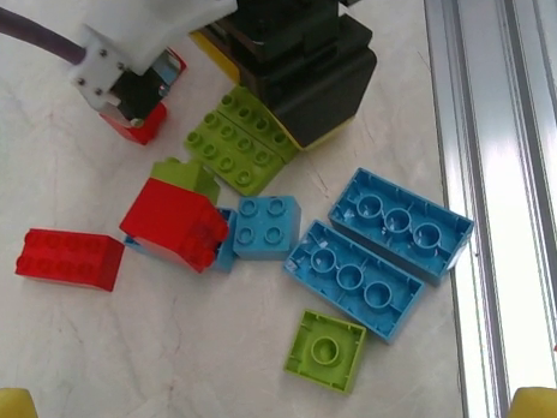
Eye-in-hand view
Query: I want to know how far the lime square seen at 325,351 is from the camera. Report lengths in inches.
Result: It's about 8.8 inches away.
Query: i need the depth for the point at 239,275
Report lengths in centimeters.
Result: Approximately 26.9 centimeters.
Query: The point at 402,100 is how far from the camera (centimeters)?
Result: I'd say 28.4 centimeters.
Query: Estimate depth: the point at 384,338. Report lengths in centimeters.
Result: Depth: 21.1 centimeters.
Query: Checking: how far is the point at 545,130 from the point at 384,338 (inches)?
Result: They're about 5.6 inches apart.
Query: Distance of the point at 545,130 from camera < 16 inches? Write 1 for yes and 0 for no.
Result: 1
